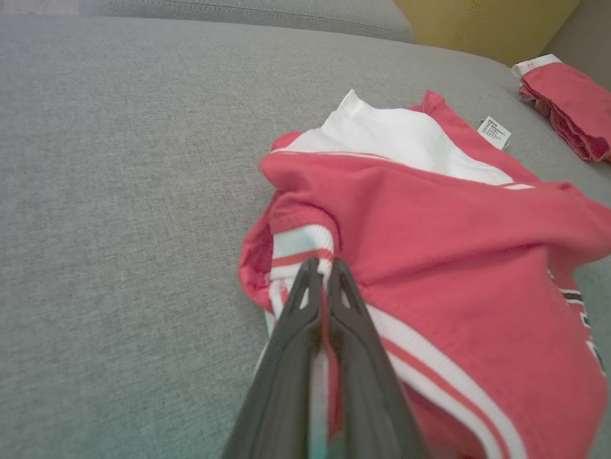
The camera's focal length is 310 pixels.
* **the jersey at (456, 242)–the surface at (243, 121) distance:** 142mm
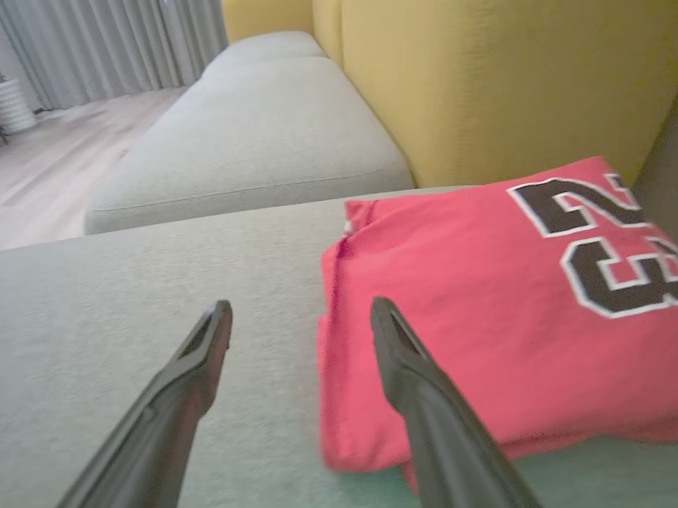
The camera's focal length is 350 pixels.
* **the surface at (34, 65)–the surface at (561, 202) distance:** 4237mm
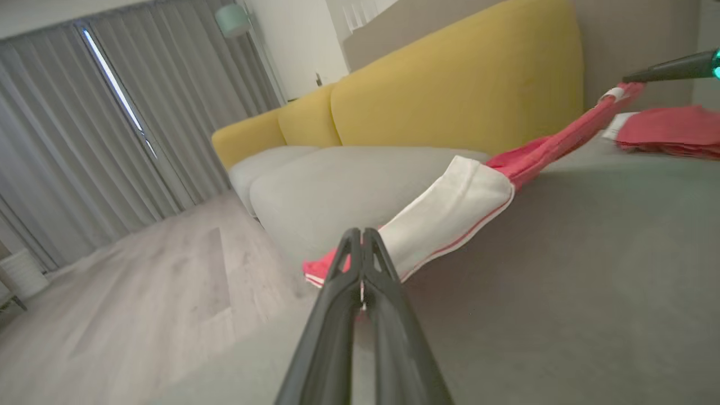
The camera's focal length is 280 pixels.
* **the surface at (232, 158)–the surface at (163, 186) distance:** 1132mm
